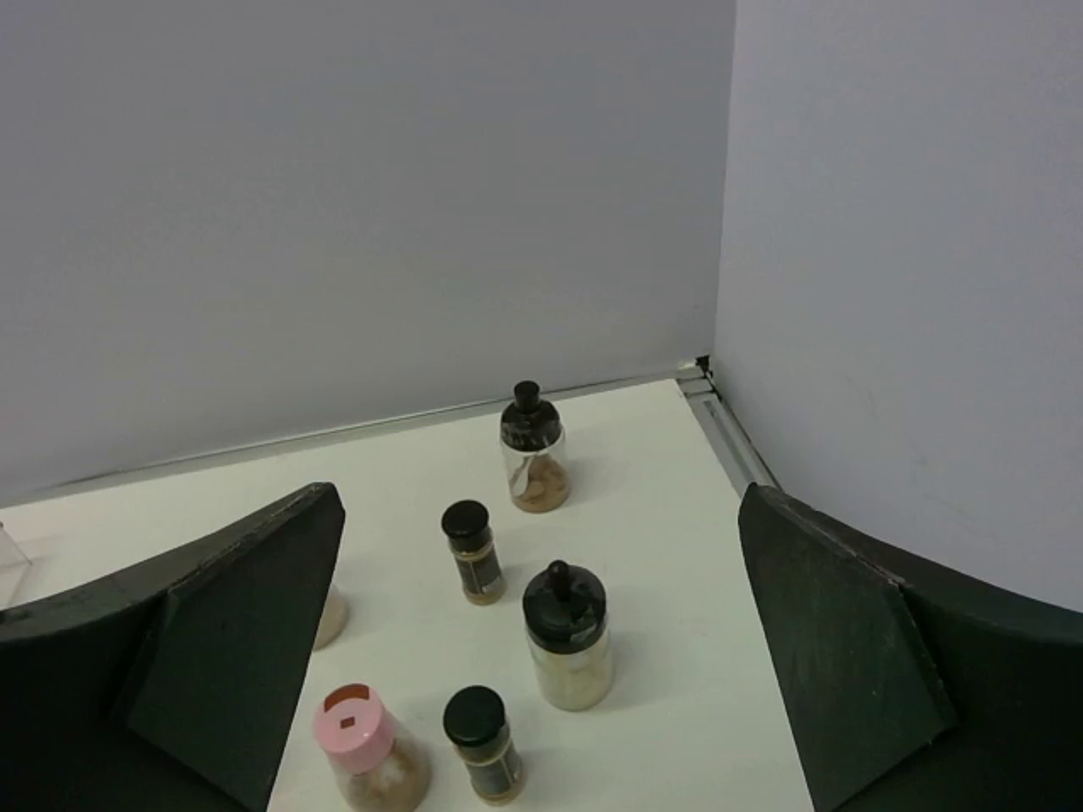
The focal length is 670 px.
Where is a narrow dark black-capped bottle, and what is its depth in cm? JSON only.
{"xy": [476, 719], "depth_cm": 42.7}
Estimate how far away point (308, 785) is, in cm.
50.5
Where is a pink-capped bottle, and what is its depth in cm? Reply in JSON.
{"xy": [378, 762], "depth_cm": 43.5}
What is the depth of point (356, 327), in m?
0.762
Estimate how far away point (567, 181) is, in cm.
69.6
